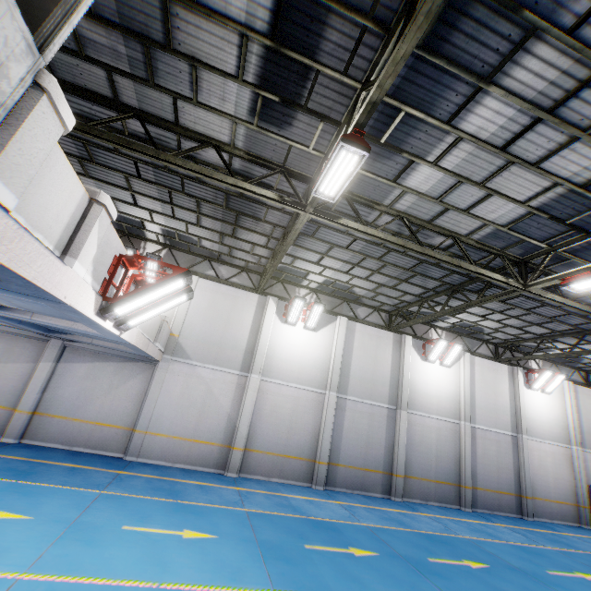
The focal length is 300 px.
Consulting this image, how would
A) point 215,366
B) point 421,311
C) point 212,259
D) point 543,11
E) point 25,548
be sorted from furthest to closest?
point 421,311, point 212,259, point 215,366, point 25,548, point 543,11

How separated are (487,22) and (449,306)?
12.0 meters

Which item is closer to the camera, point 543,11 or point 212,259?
point 543,11

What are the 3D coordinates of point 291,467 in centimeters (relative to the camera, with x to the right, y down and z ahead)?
(-18, 761, 1305)

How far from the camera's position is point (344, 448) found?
14.0m

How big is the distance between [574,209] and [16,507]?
1490 cm

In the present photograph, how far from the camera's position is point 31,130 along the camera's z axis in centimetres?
252

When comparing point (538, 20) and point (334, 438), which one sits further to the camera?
point (334, 438)

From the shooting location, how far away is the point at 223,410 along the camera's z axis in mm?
12922

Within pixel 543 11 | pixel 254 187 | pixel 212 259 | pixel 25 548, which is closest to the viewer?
pixel 543 11

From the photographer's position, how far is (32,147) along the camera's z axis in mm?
2576

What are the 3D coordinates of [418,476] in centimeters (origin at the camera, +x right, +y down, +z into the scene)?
(610, 893, 1462)

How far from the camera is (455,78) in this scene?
5398 mm

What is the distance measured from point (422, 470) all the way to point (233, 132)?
16.8 meters

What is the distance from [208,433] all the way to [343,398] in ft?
21.2

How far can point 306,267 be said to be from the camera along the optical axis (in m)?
13.7

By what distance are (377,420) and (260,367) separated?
6.52m

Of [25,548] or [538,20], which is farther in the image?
[25,548]

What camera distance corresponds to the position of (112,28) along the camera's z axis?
5652mm

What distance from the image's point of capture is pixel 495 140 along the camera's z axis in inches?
250

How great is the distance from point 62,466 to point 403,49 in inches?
532

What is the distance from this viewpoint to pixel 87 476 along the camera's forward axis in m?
8.96

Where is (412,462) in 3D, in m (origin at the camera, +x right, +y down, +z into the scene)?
(5.82, 8.31, 14.73)
